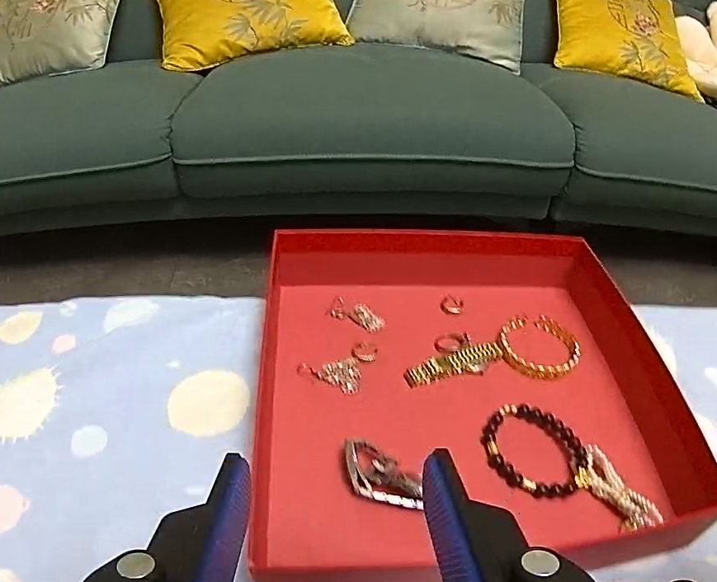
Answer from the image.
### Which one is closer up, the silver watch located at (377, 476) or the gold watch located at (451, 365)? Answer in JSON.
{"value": "silver watch"}

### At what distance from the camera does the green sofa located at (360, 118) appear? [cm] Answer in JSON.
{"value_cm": 80.4}

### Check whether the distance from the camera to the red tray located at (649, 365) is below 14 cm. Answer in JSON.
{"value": false}

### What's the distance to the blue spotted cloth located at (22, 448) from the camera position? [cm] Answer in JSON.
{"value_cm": 25.3}

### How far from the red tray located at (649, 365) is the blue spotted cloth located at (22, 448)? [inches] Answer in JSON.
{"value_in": 15.5}

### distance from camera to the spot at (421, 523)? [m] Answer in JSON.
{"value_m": 0.239}

